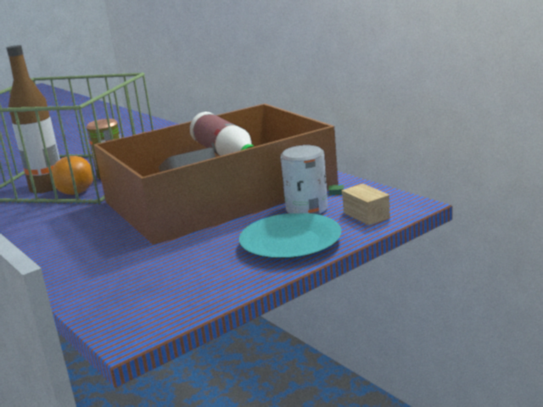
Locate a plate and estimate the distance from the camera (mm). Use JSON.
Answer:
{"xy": [290, 235], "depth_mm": 1129}

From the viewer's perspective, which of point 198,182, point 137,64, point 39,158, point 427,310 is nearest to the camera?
point 198,182

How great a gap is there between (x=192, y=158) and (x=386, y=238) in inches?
15.49

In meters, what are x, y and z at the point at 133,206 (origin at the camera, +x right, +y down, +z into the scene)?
(-0.239, 0.005, 1.197)

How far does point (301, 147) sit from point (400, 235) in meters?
0.24

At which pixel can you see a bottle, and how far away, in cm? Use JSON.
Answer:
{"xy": [29, 124], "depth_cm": 140.0}

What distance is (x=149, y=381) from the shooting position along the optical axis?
2204mm

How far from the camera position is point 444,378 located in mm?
1826

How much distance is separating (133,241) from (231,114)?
0.40 meters

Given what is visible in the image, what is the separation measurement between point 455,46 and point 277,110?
1.328ft

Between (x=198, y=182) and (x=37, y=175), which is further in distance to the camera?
(x=37, y=175)

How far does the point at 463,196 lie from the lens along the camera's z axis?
1.58 m

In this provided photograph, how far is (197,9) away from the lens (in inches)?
87.13

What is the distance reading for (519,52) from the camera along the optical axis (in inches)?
53.31

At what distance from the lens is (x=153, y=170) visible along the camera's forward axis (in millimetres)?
1396

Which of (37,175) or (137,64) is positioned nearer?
(37,175)

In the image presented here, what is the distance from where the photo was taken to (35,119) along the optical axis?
4.596ft

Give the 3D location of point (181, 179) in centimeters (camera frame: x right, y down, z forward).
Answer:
(-15.0, -4.0, 114.6)

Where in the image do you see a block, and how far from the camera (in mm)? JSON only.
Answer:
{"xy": [366, 203], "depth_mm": 1133}

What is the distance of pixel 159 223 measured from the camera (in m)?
1.15
